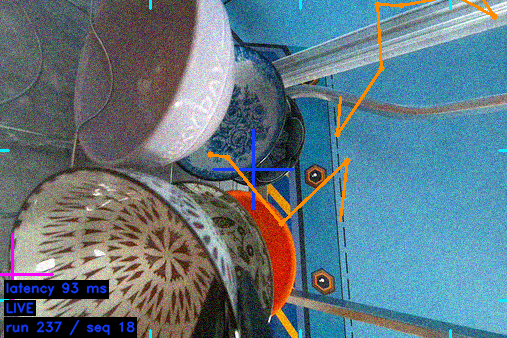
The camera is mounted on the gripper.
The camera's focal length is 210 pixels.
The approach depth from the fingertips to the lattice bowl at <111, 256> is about 0.029 m.
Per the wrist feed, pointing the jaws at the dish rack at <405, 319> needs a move down.
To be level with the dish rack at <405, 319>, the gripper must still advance 0.060 m.
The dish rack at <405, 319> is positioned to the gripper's right.
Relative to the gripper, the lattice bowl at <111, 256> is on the left.
